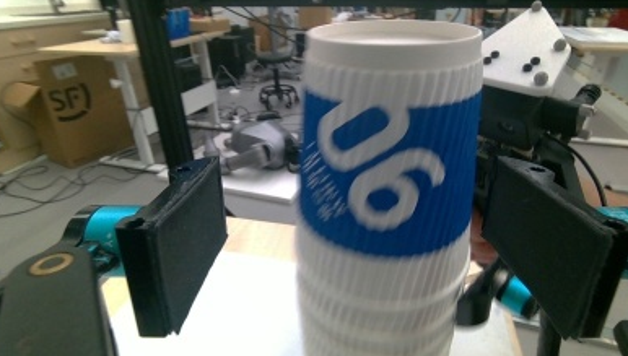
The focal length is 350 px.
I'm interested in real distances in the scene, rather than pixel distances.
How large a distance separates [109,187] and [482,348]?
2.11 meters

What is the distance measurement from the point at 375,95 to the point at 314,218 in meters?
0.05

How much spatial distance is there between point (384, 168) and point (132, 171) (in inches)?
94.09

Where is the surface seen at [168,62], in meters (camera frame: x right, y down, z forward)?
(-0.495, -0.393, 1.206)

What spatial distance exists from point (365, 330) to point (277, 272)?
0.43 metres

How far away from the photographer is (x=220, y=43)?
3879mm

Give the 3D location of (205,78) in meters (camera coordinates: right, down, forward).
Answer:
(-0.810, -0.744, 2.658)

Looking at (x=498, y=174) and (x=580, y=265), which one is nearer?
(x=580, y=265)

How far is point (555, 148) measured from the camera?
7.12 inches

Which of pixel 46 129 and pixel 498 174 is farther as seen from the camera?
pixel 46 129

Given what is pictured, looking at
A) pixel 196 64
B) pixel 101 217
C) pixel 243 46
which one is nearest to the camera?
pixel 101 217

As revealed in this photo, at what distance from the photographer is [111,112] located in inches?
92.76

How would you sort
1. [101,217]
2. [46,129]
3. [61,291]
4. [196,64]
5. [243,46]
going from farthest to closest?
[243,46] > [196,64] > [46,129] > [101,217] > [61,291]

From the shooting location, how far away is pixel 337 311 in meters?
0.13

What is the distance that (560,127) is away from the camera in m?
0.17

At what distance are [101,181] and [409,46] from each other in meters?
2.38

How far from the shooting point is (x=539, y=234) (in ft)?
0.27

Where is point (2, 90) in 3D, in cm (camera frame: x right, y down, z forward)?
(-182.8, -51.6, 210.6)

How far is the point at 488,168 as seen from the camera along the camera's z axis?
0.20 m

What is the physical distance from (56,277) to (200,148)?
245.5 cm

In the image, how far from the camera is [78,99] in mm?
2180

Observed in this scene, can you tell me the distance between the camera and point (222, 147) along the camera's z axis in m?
2.37

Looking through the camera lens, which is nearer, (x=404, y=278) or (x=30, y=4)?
(x=404, y=278)
